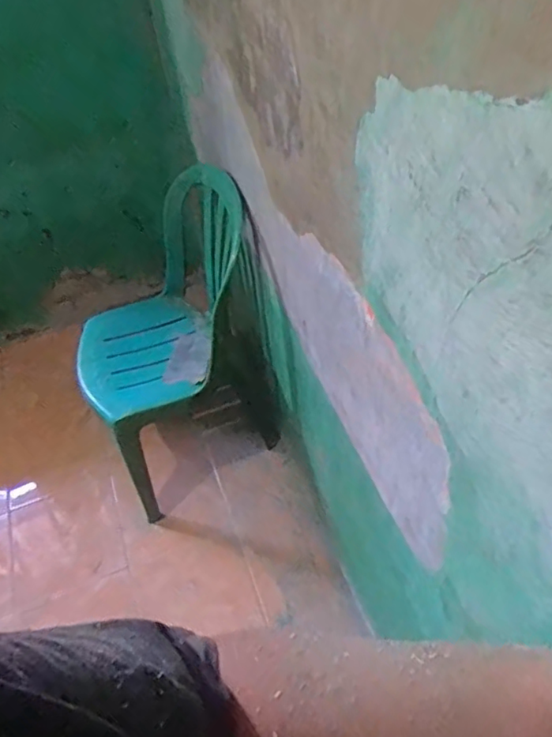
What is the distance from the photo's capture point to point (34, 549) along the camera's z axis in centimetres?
169.8

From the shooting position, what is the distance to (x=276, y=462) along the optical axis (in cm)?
175.0

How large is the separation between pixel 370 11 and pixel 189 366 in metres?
1.117

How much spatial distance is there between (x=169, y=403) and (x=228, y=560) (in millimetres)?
463

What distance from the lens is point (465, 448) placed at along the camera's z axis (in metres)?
0.594

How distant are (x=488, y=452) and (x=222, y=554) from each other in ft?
3.779

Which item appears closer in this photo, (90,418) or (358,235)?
(358,235)

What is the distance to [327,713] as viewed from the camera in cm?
31.2

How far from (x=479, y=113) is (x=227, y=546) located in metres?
1.391

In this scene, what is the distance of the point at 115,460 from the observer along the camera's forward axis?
1823 mm

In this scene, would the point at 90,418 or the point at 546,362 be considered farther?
the point at 90,418

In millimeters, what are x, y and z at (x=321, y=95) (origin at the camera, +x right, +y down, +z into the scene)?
(53, -314, 644)

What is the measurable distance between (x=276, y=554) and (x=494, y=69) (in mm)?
1476

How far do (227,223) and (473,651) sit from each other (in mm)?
1178

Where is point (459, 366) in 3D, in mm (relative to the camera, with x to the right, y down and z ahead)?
(174, -2, 550)

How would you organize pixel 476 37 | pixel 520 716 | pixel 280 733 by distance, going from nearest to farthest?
pixel 520 716
pixel 280 733
pixel 476 37

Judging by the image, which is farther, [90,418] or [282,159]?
[90,418]

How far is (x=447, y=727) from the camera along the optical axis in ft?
0.930

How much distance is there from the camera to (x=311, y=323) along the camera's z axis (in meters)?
1.081

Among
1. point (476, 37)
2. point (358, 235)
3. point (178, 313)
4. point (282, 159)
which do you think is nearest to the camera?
point (476, 37)

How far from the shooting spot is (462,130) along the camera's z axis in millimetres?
414

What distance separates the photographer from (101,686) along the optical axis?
27.3 centimetres

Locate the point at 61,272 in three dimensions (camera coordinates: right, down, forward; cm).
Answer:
(-79.4, -35.5, 212.4)
